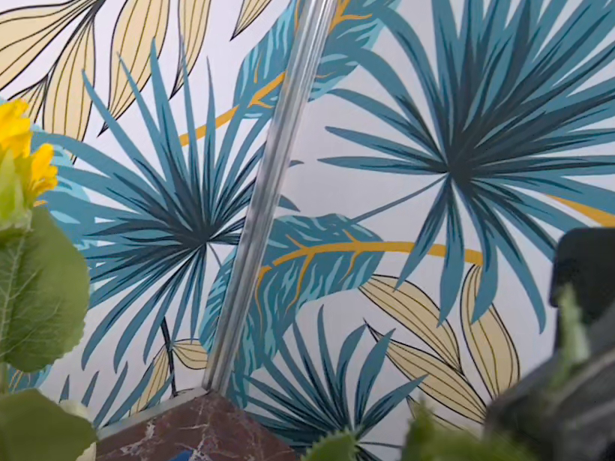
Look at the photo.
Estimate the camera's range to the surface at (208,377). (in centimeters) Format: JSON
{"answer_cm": 94.1}
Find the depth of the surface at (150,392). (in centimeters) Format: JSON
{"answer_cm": 80.5}
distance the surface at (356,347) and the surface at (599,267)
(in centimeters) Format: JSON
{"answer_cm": 70.4}
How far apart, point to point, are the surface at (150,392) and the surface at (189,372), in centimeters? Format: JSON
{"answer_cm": 10.1}
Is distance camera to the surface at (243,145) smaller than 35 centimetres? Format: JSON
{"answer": false}
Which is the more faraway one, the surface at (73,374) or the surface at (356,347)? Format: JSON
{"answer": "surface at (356,347)"}
